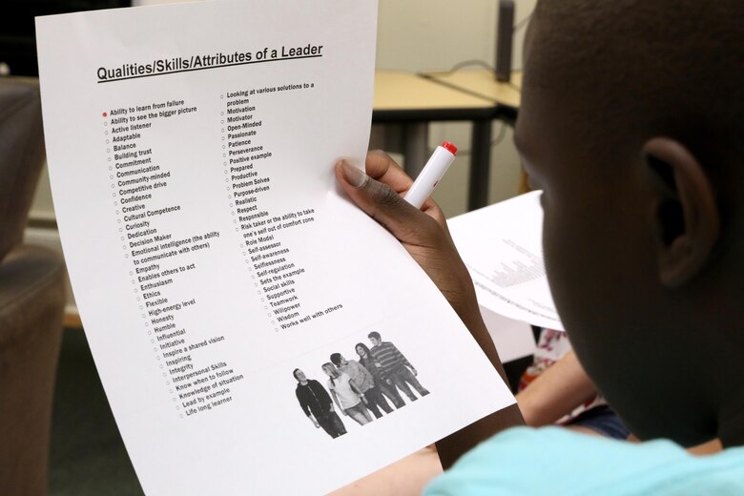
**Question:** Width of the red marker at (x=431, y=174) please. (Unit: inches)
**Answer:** around 0.6 inches

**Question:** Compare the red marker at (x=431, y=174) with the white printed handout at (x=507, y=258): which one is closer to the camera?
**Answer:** the red marker

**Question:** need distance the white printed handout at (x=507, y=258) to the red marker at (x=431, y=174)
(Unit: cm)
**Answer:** around 22.3 centimeters

